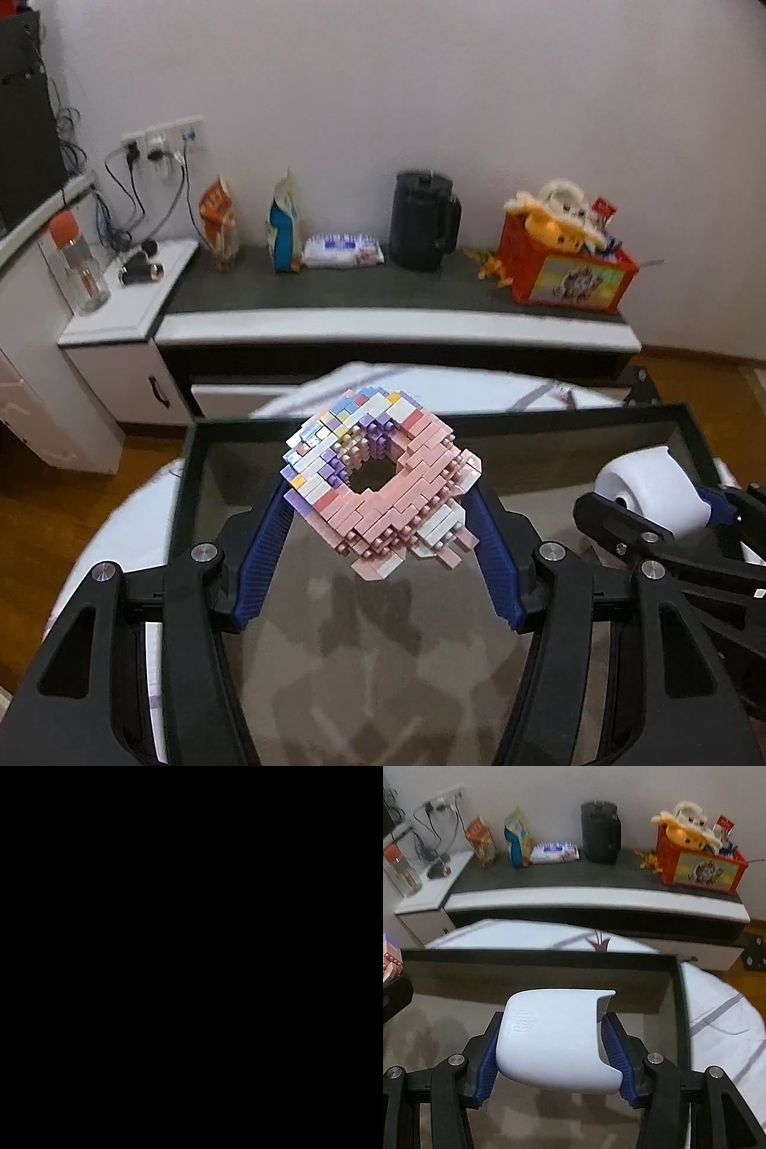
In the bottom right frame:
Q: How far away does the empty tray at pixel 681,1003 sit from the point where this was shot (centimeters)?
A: Somewhere near 11.7 cm.
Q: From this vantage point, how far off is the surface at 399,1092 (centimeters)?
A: About 4.5 cm from the camera.
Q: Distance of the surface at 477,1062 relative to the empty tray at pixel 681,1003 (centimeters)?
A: About 11.1 cm, straight-line.
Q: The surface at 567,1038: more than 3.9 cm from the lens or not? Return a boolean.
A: True
